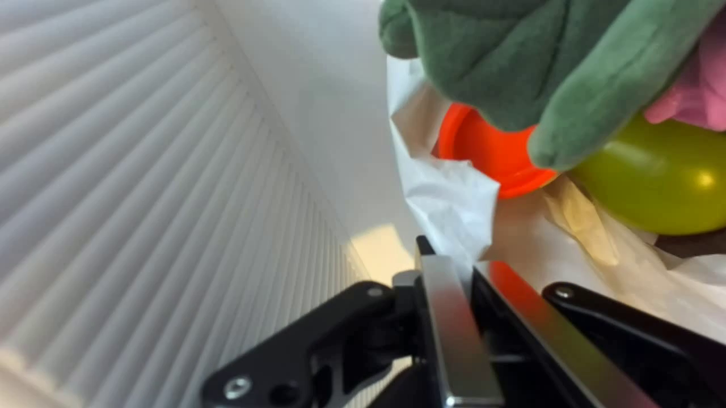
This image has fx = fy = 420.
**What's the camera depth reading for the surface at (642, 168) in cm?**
~16.5 centimeters.

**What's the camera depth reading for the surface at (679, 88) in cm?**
~12.1 centimeters.

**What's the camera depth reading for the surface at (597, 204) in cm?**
~19.4 centimeters.

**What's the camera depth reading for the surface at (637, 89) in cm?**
~8.1 centimeters.

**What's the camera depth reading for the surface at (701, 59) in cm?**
~10.9 centimeters.

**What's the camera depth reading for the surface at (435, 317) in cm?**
~9.8 centimeters.

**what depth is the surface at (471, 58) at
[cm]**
~9.2 centimeters.

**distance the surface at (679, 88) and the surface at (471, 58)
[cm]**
~7.4 centimeters.

